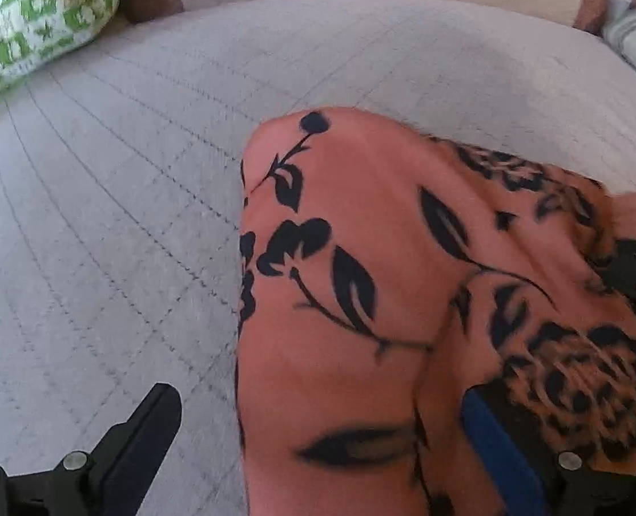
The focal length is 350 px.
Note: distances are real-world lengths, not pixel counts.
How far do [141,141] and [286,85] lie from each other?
0.377 feet

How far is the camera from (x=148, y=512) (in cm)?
11.5

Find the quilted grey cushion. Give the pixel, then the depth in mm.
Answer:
[62,239], 184 mm

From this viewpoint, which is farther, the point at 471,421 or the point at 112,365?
the point at 112,365

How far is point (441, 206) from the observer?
0.13 metres

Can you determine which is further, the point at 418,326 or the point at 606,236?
the point at 606,236

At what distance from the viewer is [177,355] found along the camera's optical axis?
15.2 cm

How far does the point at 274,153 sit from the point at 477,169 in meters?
0.09

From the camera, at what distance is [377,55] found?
266 mm

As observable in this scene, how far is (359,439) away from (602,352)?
4.00 inches

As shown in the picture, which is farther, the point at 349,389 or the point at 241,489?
the point at 241,489

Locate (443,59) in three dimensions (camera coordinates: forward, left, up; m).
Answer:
(0.266, -0.114, 0.184)

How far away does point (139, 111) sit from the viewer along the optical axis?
239 mm

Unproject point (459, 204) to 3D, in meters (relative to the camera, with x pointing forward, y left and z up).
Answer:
(0.127, -0.055, 0.021)

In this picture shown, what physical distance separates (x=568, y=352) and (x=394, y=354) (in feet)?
0.23

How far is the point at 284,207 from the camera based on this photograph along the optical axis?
131mm

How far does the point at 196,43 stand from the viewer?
0.953 feet

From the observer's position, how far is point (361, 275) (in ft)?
0.36
